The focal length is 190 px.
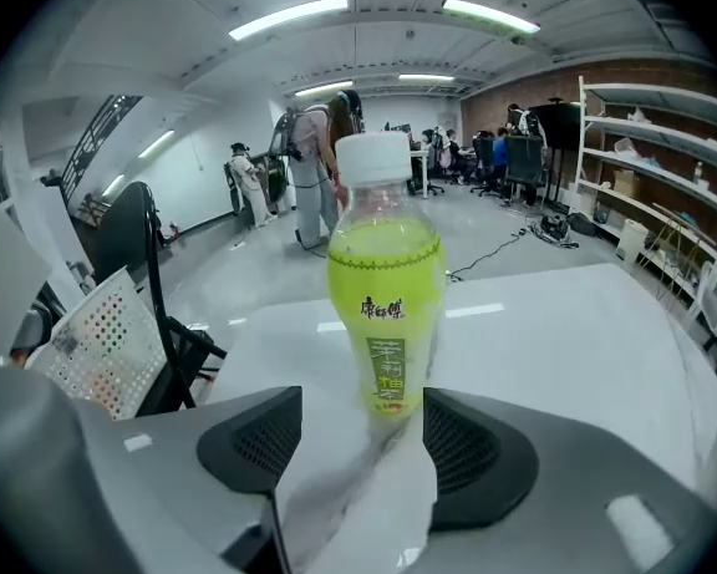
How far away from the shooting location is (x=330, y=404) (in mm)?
191

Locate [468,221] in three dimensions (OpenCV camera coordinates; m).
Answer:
(1.178, -0.721, 1.807)

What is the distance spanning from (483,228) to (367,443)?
6.656 feet

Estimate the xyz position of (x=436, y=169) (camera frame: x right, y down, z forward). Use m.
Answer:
(1.345, -2.060, 2.882)

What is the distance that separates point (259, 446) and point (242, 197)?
3.77 meters

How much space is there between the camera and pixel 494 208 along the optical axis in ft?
6.98

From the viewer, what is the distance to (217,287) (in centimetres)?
154.9

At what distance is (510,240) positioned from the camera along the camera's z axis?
134.0 centimetres

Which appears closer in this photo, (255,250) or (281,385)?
(281,385)

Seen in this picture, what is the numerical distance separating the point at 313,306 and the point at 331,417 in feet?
0.65

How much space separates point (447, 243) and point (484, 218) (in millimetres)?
901

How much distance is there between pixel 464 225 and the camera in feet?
5.60

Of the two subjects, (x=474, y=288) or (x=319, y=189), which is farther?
(x=319, y=189)

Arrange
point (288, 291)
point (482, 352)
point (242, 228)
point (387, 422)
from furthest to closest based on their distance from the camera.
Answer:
point (242, 228) → point (288, 291) → point (482, 352) → point (387, 422)

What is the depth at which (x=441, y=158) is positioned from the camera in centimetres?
273.2

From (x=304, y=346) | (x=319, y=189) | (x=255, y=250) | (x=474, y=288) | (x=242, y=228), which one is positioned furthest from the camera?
(x=242, y=228)

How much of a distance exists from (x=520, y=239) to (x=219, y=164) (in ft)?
16.69

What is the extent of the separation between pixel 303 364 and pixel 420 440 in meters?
0.17

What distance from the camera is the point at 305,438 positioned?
0.526 ft

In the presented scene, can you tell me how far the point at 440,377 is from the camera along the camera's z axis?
0.639 feet

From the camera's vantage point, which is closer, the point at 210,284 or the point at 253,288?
the point at 253,288

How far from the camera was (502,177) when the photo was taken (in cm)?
250.3

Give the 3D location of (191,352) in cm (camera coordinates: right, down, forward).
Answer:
(-37.7, 14.3, 32.7)
